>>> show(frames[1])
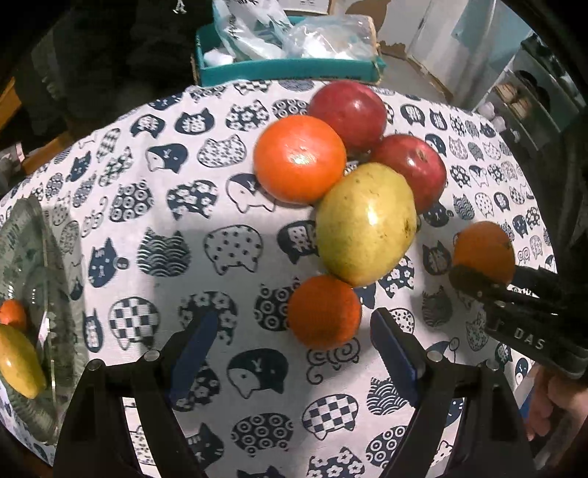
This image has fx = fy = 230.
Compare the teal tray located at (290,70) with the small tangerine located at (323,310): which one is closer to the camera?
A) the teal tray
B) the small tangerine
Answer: B
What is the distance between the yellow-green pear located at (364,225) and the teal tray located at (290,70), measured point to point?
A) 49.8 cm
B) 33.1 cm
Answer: B
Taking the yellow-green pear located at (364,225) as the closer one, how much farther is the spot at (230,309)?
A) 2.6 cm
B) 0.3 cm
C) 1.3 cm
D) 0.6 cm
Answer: A
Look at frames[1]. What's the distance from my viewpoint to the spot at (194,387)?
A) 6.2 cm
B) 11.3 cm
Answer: B
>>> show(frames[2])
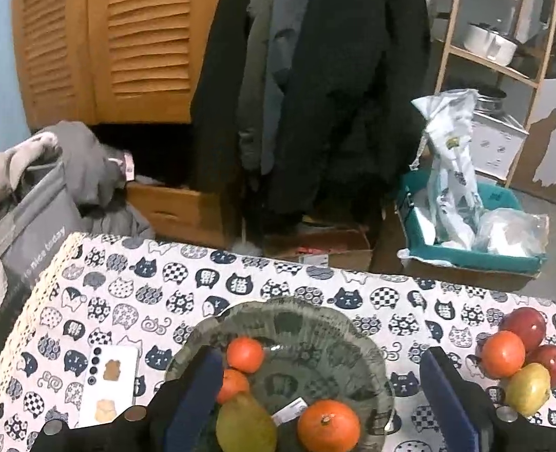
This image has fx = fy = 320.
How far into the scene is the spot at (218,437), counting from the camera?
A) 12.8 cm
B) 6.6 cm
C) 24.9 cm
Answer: C
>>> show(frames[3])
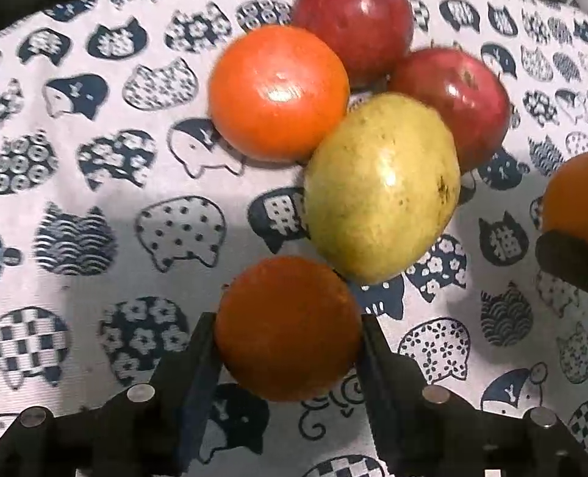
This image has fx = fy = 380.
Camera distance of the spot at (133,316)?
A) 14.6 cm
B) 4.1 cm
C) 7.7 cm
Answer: A
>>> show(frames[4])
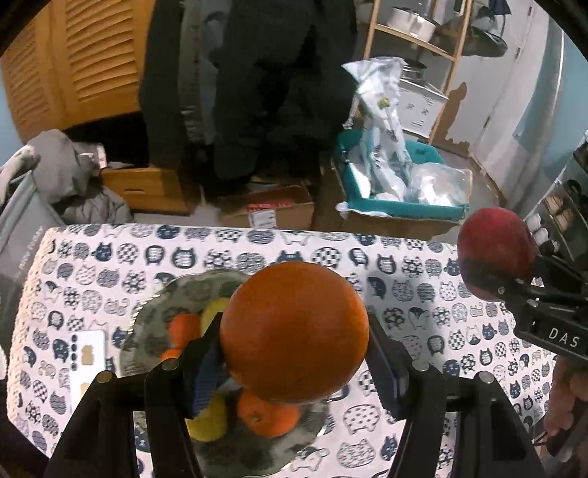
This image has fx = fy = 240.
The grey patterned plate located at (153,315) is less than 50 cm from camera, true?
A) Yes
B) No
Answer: A
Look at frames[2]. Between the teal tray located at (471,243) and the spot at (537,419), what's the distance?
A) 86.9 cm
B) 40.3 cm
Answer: B
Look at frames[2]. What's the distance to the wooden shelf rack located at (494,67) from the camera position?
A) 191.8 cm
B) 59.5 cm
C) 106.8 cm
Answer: B
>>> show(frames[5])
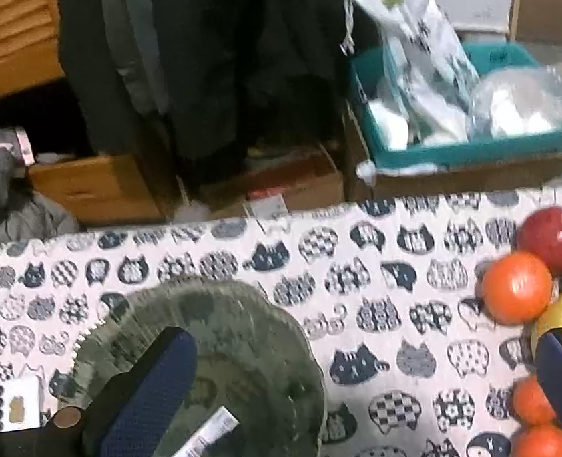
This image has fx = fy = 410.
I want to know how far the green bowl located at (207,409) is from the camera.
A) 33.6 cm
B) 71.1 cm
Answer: A
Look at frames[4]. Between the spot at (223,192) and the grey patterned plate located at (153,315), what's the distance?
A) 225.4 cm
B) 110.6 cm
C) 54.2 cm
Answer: C
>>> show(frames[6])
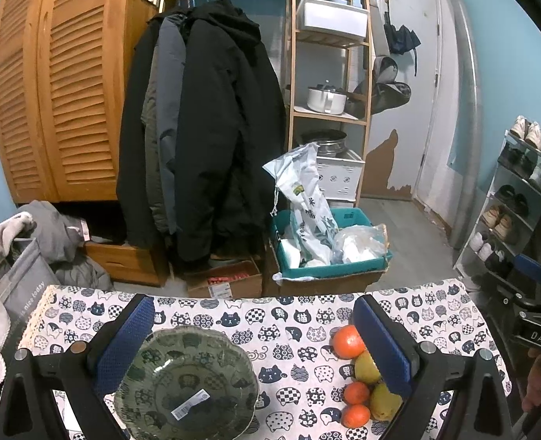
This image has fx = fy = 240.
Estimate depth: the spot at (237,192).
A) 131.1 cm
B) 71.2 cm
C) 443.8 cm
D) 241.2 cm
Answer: B
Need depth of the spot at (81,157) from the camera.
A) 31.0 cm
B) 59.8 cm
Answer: B
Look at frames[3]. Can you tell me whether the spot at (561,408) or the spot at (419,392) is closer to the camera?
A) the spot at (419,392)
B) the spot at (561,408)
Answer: A
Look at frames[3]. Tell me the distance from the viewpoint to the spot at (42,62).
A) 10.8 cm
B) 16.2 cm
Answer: B
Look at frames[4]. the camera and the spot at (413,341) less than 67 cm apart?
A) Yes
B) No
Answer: A
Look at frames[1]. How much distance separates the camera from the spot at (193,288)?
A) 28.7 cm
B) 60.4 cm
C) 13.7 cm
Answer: C
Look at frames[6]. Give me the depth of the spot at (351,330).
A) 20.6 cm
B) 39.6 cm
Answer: B
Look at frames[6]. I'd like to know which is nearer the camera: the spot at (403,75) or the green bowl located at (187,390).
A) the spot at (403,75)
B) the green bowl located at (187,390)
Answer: B
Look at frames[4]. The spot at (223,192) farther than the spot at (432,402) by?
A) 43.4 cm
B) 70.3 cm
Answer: B
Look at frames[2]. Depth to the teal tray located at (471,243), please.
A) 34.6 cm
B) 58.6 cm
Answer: B
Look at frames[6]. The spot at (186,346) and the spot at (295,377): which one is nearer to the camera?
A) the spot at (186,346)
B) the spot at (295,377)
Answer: B
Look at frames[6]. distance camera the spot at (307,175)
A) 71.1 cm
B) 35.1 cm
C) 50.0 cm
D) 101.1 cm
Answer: A
